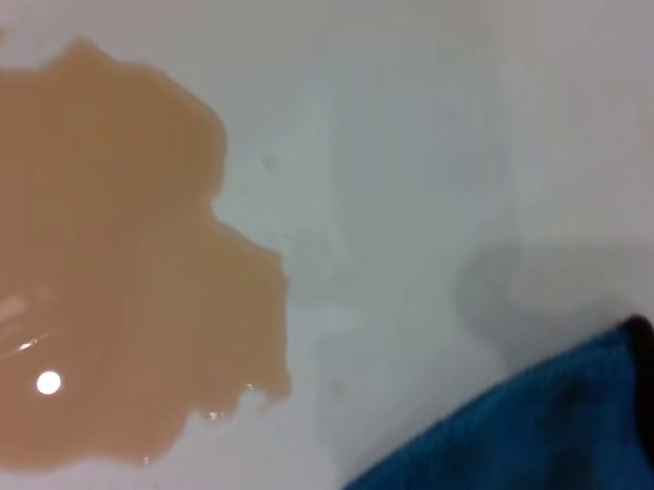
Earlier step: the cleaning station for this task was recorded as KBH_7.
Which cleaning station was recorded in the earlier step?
Cleaning station KBH_7
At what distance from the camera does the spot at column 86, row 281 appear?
0.180 m
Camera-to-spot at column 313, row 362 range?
0.184 m
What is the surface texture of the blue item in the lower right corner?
Soft and fabric-like
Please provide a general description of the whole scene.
A glossy brown liquid is spilled across the left side of a pale, smooth surface. A blue fabric item with a dark edge extends into the lower right corner, and a faint shadow lies on the surface near it.
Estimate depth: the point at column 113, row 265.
0.181 m
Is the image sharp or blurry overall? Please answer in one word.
Blurry
